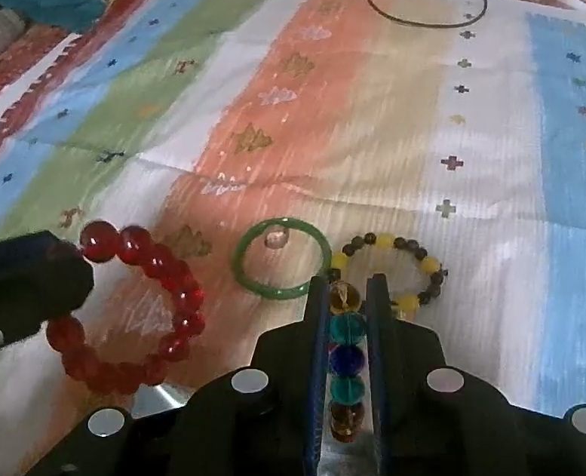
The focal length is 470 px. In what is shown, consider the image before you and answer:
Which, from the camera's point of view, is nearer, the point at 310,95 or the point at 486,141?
the point at 486,141

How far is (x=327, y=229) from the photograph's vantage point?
0.360 meters

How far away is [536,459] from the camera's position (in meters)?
0.062

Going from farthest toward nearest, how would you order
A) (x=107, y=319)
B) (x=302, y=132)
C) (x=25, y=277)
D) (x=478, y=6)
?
(x=478, y=6), (x=302, y=132), (x=107, y=319), (x=25, y=277)

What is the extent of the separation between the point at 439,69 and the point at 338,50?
121 mm

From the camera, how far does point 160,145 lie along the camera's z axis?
44.0 centimetres

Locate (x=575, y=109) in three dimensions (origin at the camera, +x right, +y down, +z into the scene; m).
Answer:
(0.292, -0.129, 0.405)

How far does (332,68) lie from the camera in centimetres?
48.8

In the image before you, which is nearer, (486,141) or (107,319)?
(107,319)

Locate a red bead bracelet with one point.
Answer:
[130, 315]

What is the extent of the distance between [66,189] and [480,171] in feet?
1.277

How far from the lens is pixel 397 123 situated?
0.423m

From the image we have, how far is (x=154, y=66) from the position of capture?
543 mm

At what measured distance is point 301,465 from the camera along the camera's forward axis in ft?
0.227

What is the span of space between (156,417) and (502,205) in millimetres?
334

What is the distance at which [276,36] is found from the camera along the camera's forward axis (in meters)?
0.544

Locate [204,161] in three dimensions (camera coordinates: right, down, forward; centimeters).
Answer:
(-8.2, -6.8, 41.8)

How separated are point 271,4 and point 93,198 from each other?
0.385 meters
